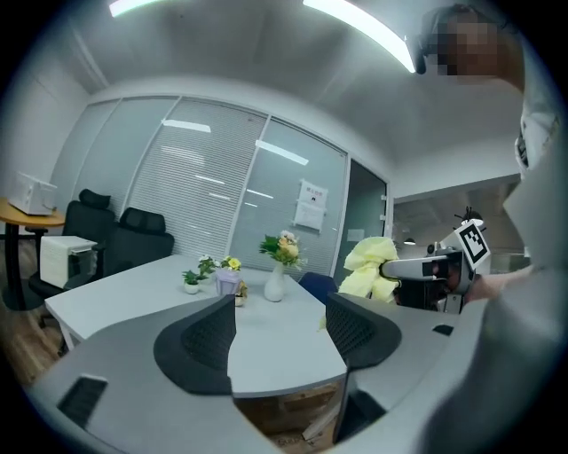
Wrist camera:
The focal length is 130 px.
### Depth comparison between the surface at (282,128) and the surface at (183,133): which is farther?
surface at (282,128)

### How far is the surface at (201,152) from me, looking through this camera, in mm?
1059

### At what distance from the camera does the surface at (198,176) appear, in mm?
1045

